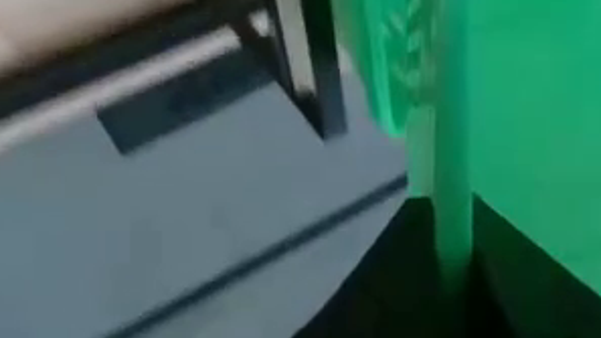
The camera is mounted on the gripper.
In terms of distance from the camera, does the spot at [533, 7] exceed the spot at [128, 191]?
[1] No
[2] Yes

[1] No

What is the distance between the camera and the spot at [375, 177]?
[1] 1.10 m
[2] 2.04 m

[2] 2.04 m

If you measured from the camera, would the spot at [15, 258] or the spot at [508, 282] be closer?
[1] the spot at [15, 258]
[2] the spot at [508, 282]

[2] the spot at [508, 282]

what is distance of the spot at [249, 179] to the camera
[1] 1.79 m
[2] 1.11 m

[1] 1.79 m

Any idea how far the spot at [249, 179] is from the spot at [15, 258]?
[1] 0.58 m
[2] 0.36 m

[1] 0.58 m

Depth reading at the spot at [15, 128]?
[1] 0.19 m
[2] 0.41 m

[2] 0.41 m

